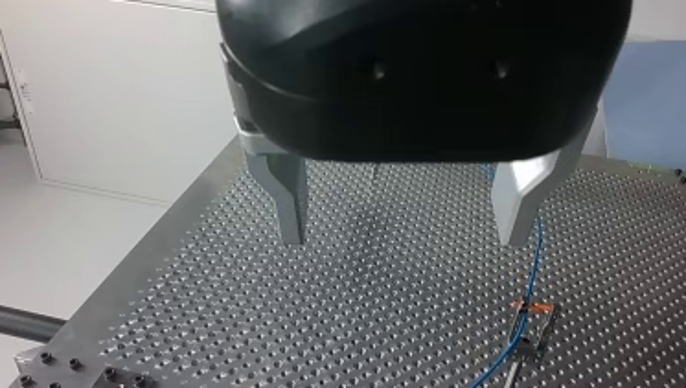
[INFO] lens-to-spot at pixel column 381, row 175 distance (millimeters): 910
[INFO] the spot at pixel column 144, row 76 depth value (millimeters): 1692
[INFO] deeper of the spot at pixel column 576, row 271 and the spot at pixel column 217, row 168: spot at pixel column 217, row 168
